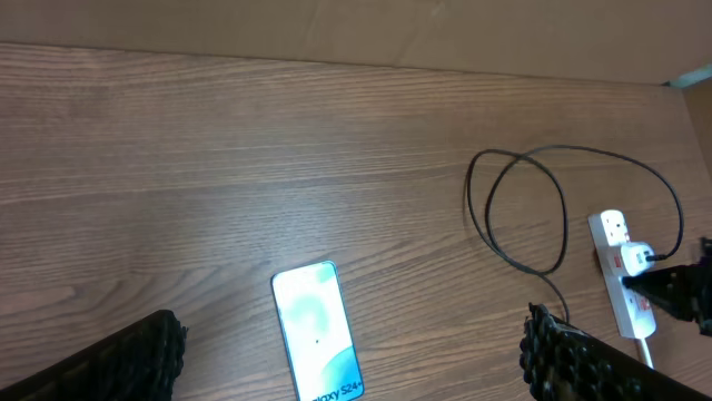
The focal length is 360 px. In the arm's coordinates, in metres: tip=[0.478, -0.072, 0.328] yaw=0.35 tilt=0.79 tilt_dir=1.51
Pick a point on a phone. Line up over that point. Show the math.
Phone: at (305, 285)
Going straight down, the gripper lands at: (241, 300)
Offset right in the picture: about 0.068 m
Offset up in the picture: about 0.017 m
Picture right, in the arm's axes = (cos(yaw), sin(yaw)) = (cos(0.35), sin(0.35)) = (0.939, 0.343)
Picture up, in the arm's axes = (-sin(yaw), cos(yaw)) = (-0.343, 0.939)
Move = offset right * picture right + offset up * picture up = 0.068 * (0.939, 0.343) + 0.017 * (-0.343, 0.939) = (0.058, 0.039) m
New position = tip + move = (0.478, -0.072) + (0.058, 0.039) = (0.536, -0.033) m
Length of the move = sqrt(0.058^2 + 0.039^2) = 0.070 m
Already lined up (within 0.02 m)? 0.070 >= 0.02, so no
